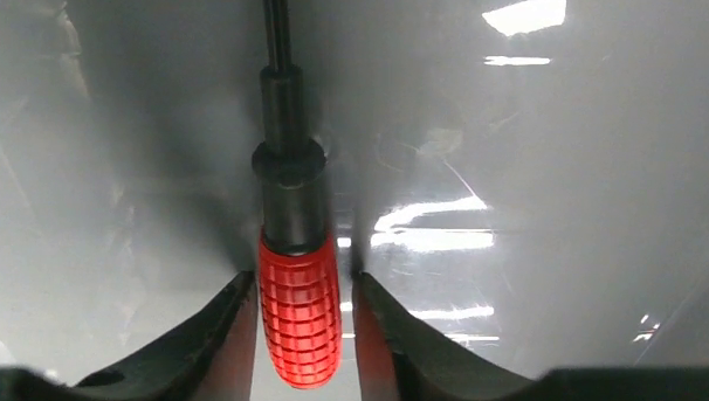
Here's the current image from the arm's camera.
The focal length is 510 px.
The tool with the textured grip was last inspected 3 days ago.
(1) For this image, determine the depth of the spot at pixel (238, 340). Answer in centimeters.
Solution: 11.0 cm
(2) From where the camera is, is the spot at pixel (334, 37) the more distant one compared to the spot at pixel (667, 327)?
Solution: no
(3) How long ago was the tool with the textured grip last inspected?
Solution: 3 days ago
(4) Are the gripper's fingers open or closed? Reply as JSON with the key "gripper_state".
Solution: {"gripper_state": "open"}
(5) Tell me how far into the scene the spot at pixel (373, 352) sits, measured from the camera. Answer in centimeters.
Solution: 10.7 cm
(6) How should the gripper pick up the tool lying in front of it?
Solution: Close the fingers gently on both sides of the handle and lift it straight up.
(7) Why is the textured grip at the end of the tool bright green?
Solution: The textured grip isn't green; it is red.
